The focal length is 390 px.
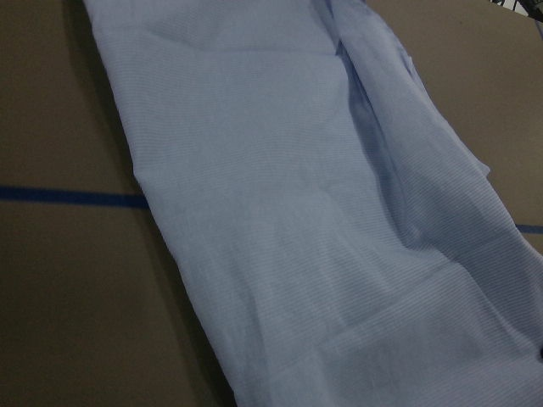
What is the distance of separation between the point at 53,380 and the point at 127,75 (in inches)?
8.46

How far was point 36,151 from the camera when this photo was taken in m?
0.257

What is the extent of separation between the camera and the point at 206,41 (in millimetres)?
344

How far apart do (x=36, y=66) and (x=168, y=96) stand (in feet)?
0.302

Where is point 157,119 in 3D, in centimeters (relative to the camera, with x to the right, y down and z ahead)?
(-8.5, -6.4, 29.3)

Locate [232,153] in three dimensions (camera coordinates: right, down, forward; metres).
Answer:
(-0.031, -0.040, 0.302)

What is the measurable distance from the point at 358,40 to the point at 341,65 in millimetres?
39

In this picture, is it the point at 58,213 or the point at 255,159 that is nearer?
the point at 58,213

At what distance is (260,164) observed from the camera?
12.13 inches

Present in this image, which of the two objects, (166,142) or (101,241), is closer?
(101,241)

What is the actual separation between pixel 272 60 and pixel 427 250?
0.221 metres

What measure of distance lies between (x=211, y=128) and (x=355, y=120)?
150 millimetres

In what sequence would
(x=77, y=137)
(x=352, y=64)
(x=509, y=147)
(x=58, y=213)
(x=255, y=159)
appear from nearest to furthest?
(x=58, y=213) < (x=77, y=137) < (x=255, y=159) < (x=352, y=64) < (x=509, y=147)

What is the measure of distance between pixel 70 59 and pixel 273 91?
0.162 metres

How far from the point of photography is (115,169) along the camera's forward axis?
27.4 centimetres

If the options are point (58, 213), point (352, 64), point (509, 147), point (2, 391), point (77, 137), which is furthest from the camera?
point (509, 147)

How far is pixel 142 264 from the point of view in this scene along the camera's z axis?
259mm

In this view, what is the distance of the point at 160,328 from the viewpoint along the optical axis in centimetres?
24.9

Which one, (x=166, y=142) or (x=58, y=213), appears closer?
(x=58, y=213)

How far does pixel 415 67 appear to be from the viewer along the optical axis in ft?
1.567

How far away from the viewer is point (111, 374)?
22.9 centimetres

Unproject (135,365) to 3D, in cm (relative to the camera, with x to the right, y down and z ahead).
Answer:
(-8.2, 9.6, 23.6)

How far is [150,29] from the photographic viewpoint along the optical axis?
12.80 inches
